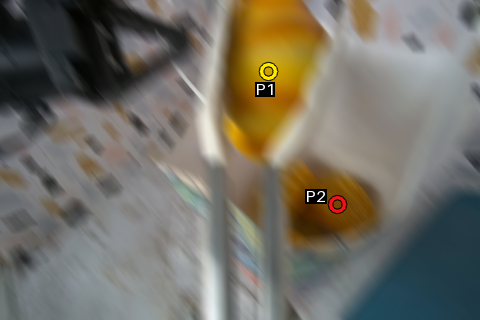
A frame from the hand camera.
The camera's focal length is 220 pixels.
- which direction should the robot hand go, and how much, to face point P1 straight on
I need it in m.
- right by 0.011 metres / up by 0.088 metres
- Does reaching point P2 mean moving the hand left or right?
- right
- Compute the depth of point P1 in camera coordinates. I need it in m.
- ~0.097 metres
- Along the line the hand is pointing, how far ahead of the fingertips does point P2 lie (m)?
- ~0.171 metres
